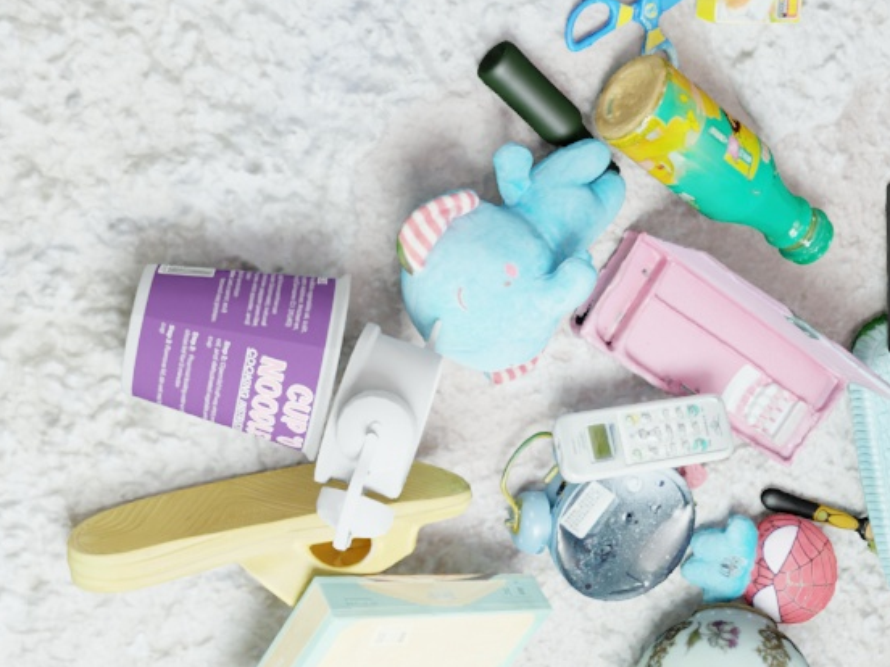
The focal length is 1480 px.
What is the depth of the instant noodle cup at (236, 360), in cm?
93.6
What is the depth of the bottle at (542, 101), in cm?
100.8
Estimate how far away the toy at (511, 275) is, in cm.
99.4
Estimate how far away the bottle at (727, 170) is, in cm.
105.7
